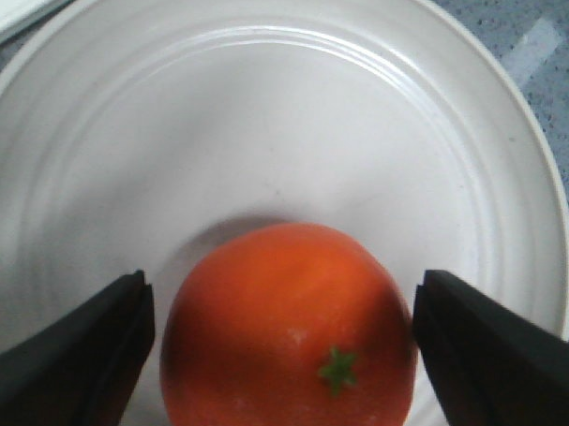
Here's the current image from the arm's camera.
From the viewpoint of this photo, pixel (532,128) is 0.17 metres away.
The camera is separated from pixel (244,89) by 0.17 metres.
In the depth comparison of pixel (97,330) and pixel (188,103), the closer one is pixel (97,330).
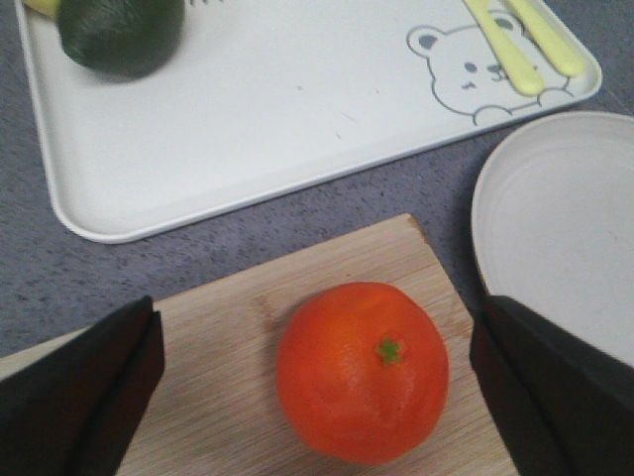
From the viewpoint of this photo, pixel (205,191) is 0.28 metres away.
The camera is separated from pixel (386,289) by 0.20 metres.
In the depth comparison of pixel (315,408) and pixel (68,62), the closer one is pixel (315,408).
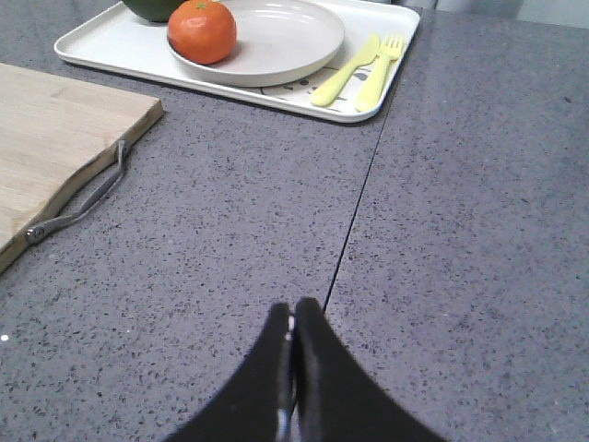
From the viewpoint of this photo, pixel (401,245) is 0.33 metres away.
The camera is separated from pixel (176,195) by 0.36 metres.
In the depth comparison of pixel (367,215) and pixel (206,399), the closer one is pixel (206,399).
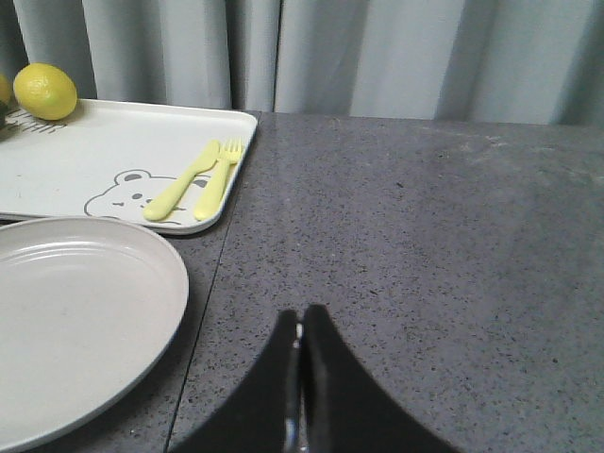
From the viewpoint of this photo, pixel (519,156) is 0.58 metres away.
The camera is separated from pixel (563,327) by 0.34 metres.
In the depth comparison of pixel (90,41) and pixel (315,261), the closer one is pixel (315,261).
